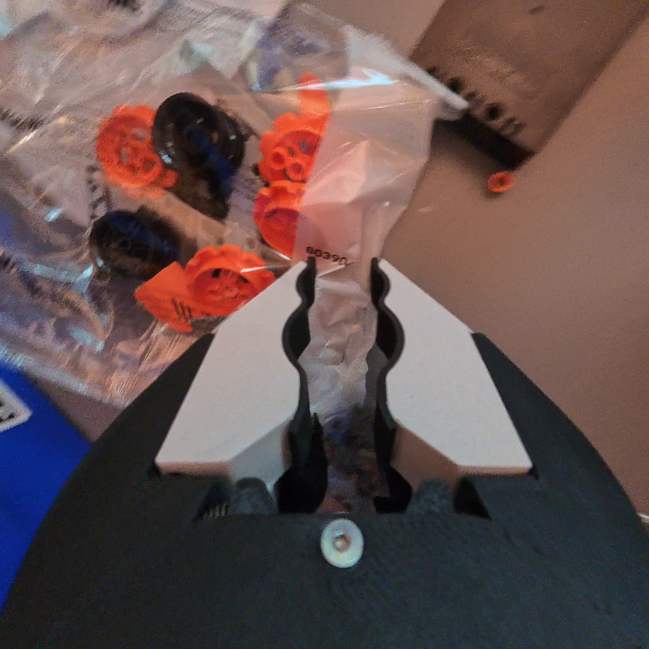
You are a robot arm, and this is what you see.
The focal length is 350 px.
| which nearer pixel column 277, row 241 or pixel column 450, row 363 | pixel column 450, row 363 |
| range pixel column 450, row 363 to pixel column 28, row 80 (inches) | 9.4 |
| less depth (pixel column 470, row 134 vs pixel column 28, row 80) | pixel column 470, row 134 |
